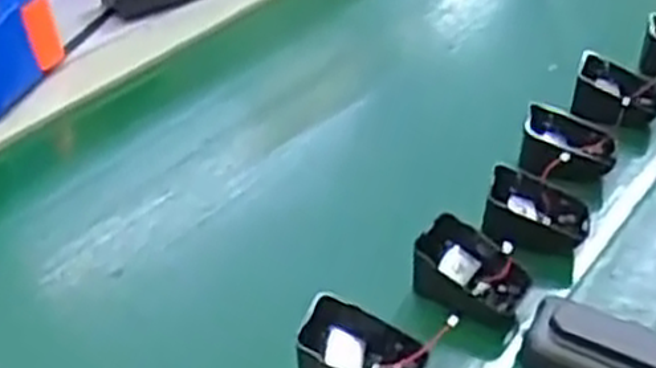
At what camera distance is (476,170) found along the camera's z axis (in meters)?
1.06

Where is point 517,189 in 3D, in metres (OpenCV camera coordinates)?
(0.125, 0.004, 0.632)

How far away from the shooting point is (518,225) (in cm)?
60.7

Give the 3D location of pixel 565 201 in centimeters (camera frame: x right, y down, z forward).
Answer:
(15.6, 1.2, 62.9)

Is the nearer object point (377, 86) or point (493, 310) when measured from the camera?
point (493, 310)

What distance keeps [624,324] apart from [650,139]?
0.793 feet

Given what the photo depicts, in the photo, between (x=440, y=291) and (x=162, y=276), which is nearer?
(x=440, y=291)

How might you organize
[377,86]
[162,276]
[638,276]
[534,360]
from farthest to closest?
[377,86] → [162,276] → [638,276] → [534,360]

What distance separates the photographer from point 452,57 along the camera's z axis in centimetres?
101.8

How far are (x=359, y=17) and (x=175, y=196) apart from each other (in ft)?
1.34

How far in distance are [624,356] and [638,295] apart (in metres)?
0.09

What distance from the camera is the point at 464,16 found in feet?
3.24

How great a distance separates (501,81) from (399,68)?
11.0 centimetres

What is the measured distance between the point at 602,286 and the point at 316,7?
49.3 cm

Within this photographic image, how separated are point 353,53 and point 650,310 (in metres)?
0.51

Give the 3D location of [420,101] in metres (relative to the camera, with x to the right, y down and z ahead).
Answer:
(0.101, -0.090, 1.044)

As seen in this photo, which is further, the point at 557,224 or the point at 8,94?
the point at 8,94

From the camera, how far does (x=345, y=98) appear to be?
3.312ft

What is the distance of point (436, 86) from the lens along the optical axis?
3.402 ft

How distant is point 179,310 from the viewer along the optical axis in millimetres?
720

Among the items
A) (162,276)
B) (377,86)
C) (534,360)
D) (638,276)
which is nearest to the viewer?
(534,360)

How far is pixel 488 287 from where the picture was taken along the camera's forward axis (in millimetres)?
575

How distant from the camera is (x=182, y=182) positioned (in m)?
0.68
